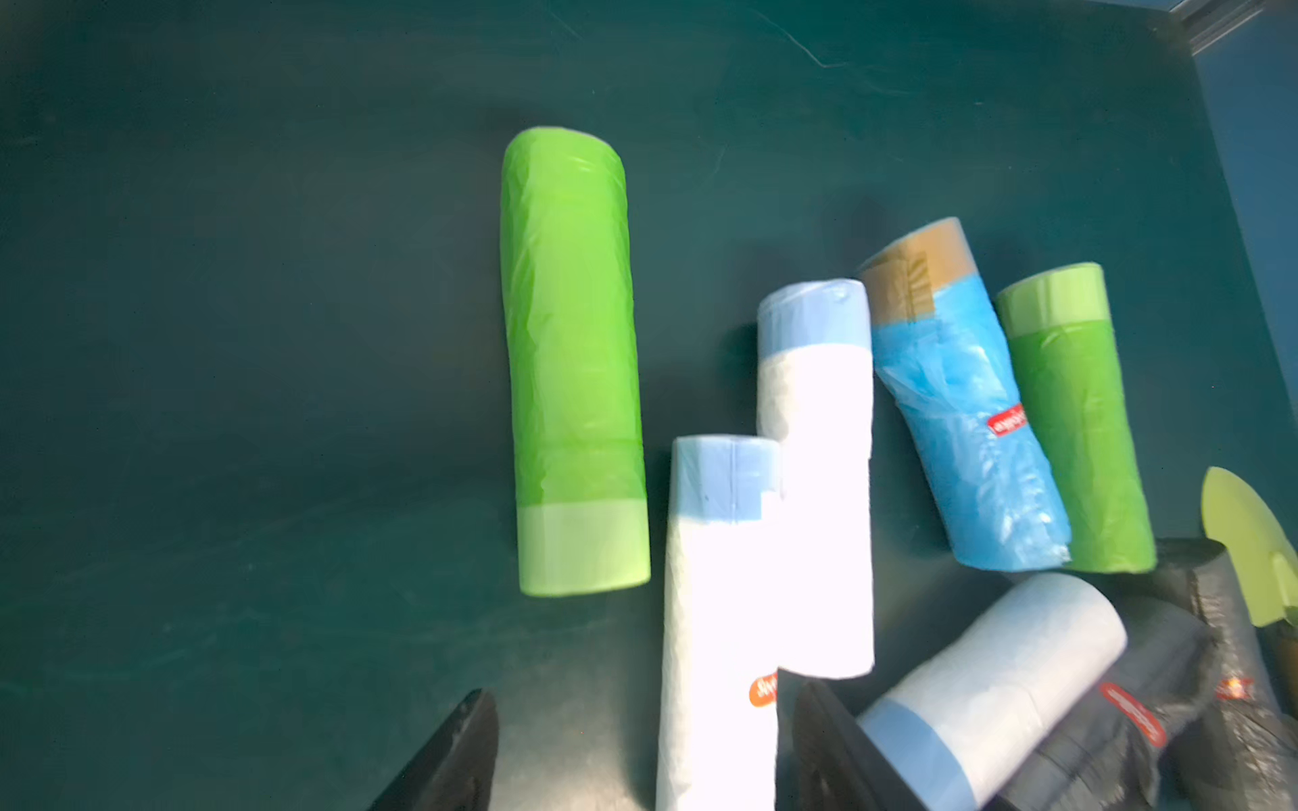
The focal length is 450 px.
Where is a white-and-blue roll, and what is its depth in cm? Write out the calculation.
Location: (718, 730)
Edges: (665, 622), (772, 626)
Span in pixels = √((772 − 665)² + (626 − 622)²) = 107 px
Actual span ≈ 3.6 cm
Distance from the camera = focal length × actual span / span in pixels = 450 × 3.6 / 107 = 15.1 cm
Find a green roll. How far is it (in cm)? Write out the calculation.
Location: (565, 246)
Edges: (557, 128), (586, 592)
Span in pixels = √((586 − 557)² + (592 − 128)²) = 465 px
Actual span ≈ 14.3 cm
Distance from the camera = focal length × actual span / span in pixels = 450 × 14.3 / 465 = 13.8 cm
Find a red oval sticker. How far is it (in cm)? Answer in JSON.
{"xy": [1111, 691], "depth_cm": 21.3}
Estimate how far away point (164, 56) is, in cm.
16.0
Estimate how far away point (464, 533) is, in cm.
17.1
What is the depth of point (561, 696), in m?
0.174
